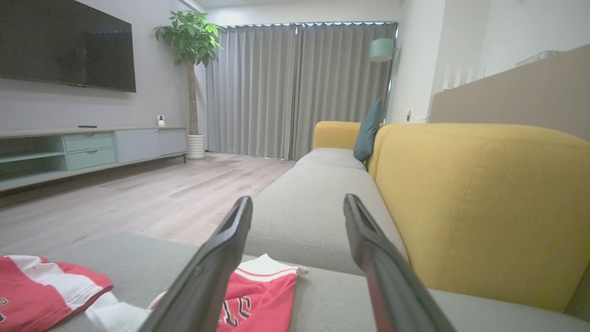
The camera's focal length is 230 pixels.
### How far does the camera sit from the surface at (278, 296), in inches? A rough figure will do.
12 inches

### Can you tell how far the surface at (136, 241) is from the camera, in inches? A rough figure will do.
21 inches

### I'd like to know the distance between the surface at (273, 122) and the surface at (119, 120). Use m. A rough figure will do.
2.13 metres

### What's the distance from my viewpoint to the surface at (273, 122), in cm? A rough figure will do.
388 centimetres

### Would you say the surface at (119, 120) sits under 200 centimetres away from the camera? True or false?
false

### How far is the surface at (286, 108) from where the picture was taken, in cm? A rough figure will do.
375 centimetres

